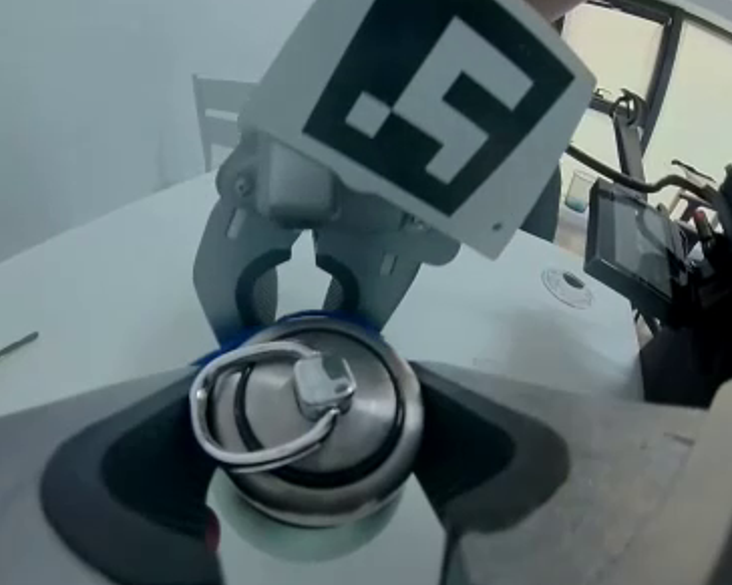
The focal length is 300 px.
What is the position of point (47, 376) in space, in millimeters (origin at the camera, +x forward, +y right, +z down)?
(154, -225, 80)

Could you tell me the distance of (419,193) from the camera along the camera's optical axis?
0.084m

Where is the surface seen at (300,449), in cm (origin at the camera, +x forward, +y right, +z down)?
(8.0, -1.6, 4.3)

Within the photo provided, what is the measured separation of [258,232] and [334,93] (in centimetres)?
7.0

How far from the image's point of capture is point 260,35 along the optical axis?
0.871m

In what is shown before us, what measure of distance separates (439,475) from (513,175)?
9.7 centimetres

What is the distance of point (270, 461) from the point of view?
78 mm

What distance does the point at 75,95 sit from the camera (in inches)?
18.67

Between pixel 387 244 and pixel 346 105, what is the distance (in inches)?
2.77

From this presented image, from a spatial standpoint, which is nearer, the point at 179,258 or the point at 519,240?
the point at 179,258

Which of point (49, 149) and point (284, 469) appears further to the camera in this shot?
point (49, 149)

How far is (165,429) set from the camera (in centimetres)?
7.3

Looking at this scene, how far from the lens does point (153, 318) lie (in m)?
0.220

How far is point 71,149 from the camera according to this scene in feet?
1.798

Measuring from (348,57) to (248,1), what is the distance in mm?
1278

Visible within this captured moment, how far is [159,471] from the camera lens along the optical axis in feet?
0.232

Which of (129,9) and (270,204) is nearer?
(270,204)

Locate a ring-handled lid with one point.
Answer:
(302, 411)
